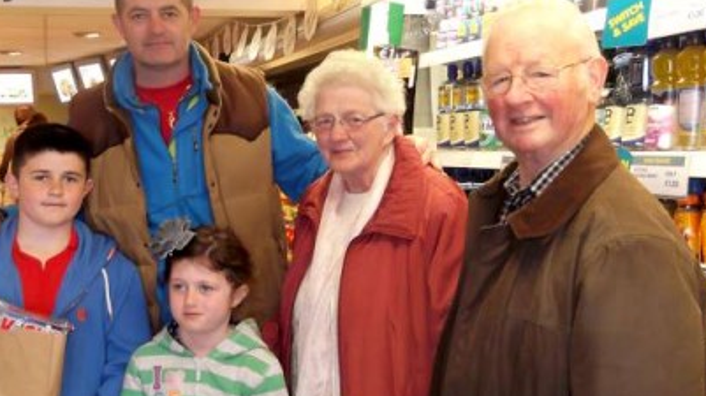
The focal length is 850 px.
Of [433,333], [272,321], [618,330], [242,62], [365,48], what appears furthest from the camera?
[242,62]

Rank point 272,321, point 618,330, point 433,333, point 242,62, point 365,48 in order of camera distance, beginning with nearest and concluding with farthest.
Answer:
point 618,330, point 433,333, point 272,321, point 365,48, point 242,62

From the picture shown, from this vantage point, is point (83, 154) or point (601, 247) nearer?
point (601, 247)

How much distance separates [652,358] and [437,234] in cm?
80

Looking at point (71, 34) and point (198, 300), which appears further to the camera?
point (71, 34)

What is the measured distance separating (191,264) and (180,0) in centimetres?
82

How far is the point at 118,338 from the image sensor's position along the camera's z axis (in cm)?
225

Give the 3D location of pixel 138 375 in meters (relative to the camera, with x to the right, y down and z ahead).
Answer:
(-0.55, 0.46, 2.18)

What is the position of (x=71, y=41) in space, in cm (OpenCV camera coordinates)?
(-343, -191, 1017)

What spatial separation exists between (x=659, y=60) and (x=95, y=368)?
1.86 metres

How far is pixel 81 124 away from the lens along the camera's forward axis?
260cm

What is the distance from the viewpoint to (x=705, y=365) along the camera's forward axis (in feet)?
4.84

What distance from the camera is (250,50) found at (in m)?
7.67

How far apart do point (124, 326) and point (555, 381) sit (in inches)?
48.3

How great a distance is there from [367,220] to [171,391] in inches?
26.0

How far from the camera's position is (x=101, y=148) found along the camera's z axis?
8.35ft

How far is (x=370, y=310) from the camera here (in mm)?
2120

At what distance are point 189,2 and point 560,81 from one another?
1357 millimetres

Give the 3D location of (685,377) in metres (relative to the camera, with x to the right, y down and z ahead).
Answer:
(0.53, 0.29, 1.40)

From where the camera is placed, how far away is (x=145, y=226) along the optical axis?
8.12ft

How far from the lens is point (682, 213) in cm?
245

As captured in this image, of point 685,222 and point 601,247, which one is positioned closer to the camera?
point 601,247

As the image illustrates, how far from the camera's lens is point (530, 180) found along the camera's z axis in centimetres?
173
